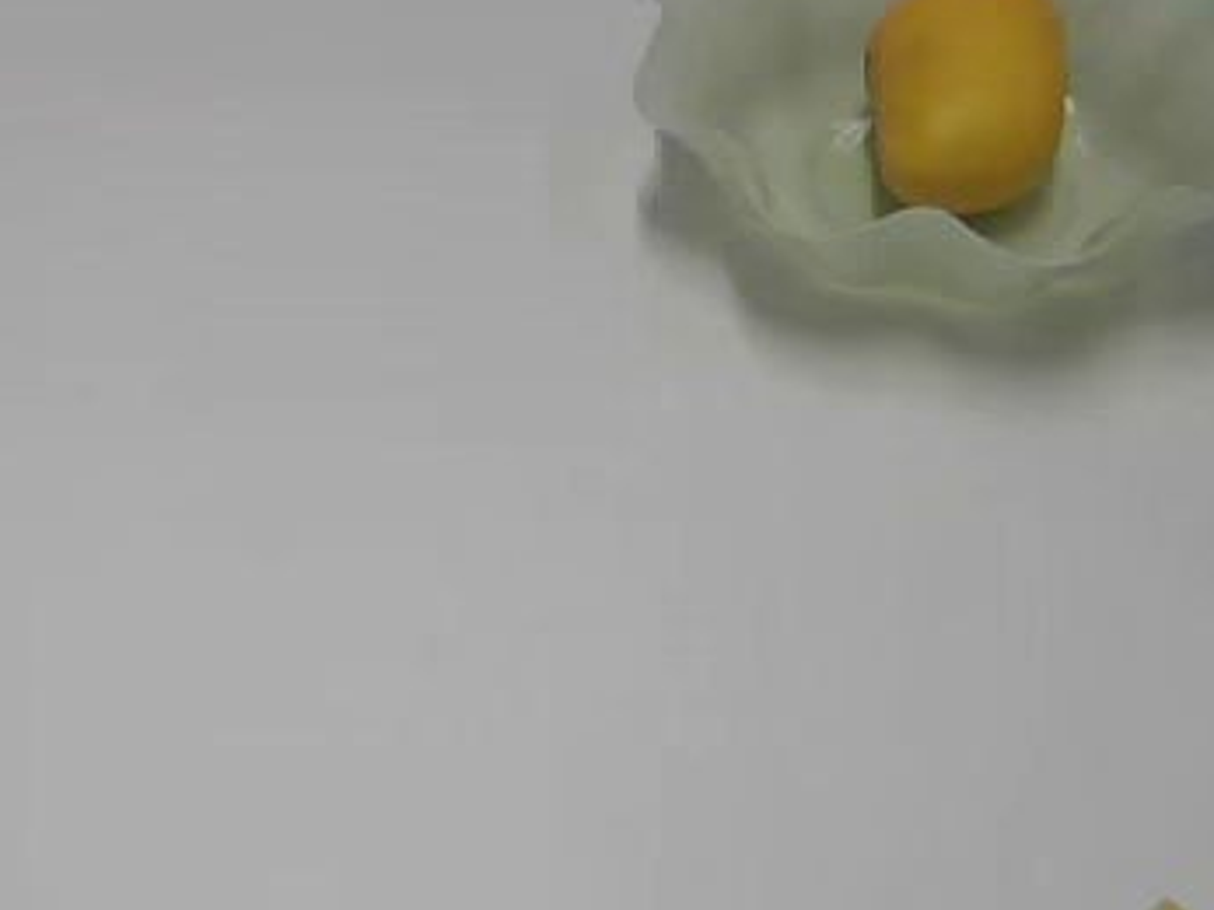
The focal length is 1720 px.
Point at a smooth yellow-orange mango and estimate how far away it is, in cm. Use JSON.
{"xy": [970, 50], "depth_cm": 55.3}
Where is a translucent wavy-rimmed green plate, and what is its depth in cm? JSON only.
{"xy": [1194, 78], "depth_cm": 57.4}
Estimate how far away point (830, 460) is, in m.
0.50
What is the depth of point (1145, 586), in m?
0.47
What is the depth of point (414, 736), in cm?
43.9
